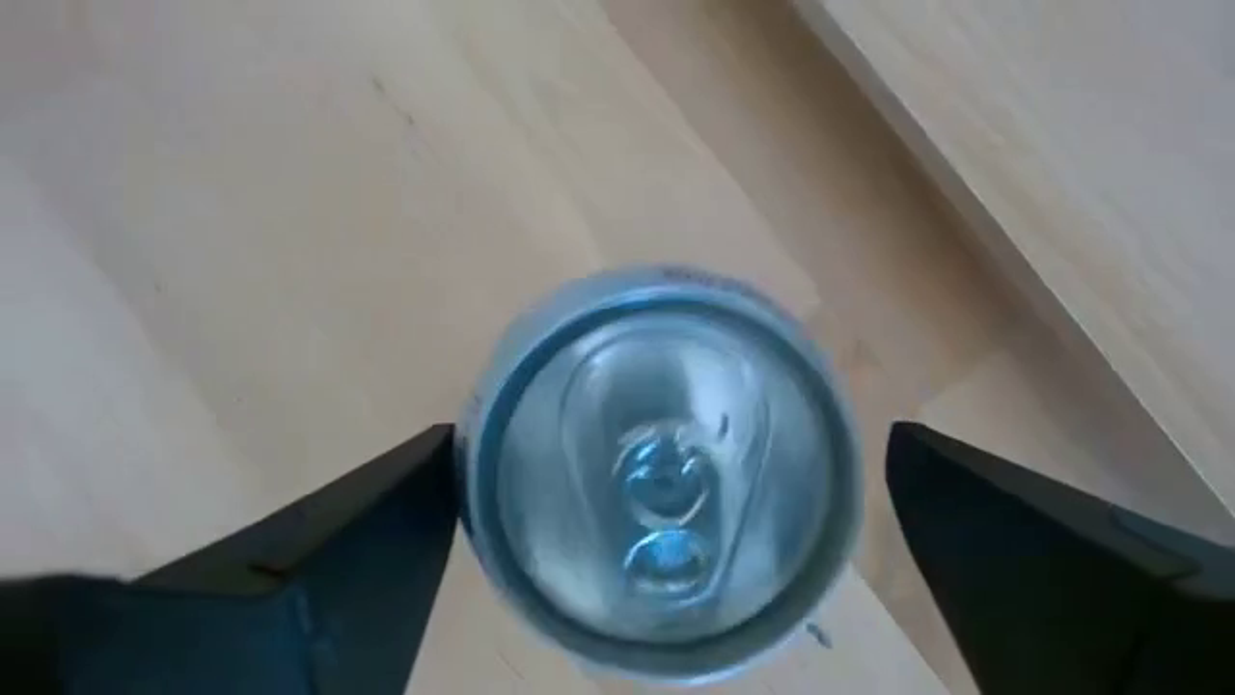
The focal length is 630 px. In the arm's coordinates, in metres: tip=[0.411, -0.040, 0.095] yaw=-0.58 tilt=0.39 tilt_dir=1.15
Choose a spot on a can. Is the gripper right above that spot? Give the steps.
Can: pixel (658, 443)
Where the gripper would land: (677, 455)
Offset right in the picture ≈ -0.004 m
Offset up in the picture ≈ 0.004 m
Picture right, in the arm's axes = (cos(yaw), sin(yaw)) = (cos(-0.58), sin(-0.58)) = (0.836, -0.548)
Picture up, in the arm's axes = (-sin(yaw), cos(yaw)) = (0.548, 0.836)
Move = offset right × picture right + offset up × picture up = -0.004 × (0.836, -0.548) + 0.004 × (0.548, 0.836) = (-0.001, 0.006) m
New position = tip + move = (0.411, -0.040) + (-0.001, 0.006) = (0.410, -0.034) m
Length of the move = √((-0.001)² + 0.006²) = 0.006 m
Lined up (within 0.02 m)? 0.006 < 0.02, so yes
